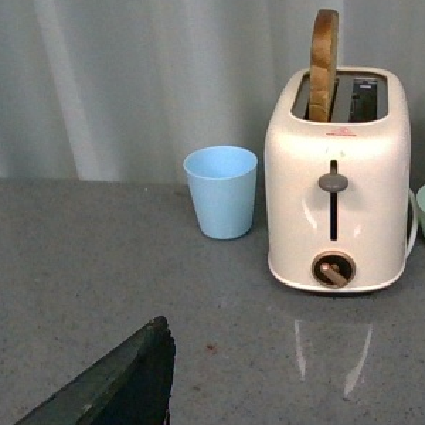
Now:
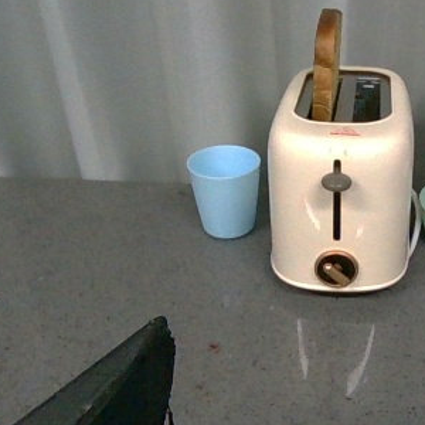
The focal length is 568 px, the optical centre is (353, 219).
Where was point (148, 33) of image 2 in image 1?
[144, 33]
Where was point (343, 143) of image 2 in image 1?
[339, 144]
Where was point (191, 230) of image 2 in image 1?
[189, 231]
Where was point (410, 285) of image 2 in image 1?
[407, 285]
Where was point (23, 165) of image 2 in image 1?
[20, 166]
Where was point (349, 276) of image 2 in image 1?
[346, 277]
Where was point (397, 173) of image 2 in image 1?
[394, 173]
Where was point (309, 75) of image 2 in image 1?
[306, 76]
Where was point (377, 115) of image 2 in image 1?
[374, 115]
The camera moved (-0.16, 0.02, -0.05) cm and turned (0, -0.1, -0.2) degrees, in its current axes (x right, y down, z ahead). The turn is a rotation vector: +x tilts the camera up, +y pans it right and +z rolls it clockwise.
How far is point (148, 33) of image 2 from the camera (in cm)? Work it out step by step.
In image 1: (144, 33)
Lens distortion: small
Corrected for the turn = (144, 33) rotated by (0, 0.1, 0.2) degrees = (146, 32)
Disparity in x = 146 - 148 = -2 px, too small to triangulate
Depth ≈ 65.7 cm
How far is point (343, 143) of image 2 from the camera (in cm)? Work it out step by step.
In image 1: (339, 144)
Lens distortion: small
Corrected for the turn = (339, 144) rotated by (0, 0.1, 0.2) degrees = (340, 144)
Disparity in x = 340 - 343 = -3 px, too small to triangulate
Depth ≈ 46.2 cm
